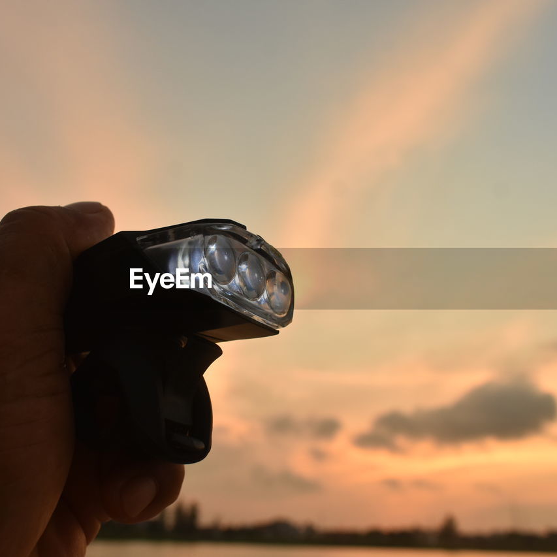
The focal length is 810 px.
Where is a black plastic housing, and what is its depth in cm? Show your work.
Location: (145, 353)
Opposite edges: (120, 232), (168, 460)
Apparent size = √((168 - 120)² + (460 - 232)²) = 233 px
Actual size ≈ 6.7 cm
Distance from the camera = focal length × actual size / apparent size = 810 × 6.7 / 233 = 23.3 cm
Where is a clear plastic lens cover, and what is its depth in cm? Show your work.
Location: (228, 268)
Opposite edges: (143, 234), (292, 300)
Apparent size = √((292 - 143)² + (300 - 234)²) = 163 px
Actual size ≈ 4.6 cm
Distance from the camera = focal length × actual size / apparent size = 810 × 4.6 / 163 = 22.9 cm
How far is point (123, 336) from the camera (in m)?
0.234
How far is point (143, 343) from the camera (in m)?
0.234
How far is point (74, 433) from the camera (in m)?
0.235
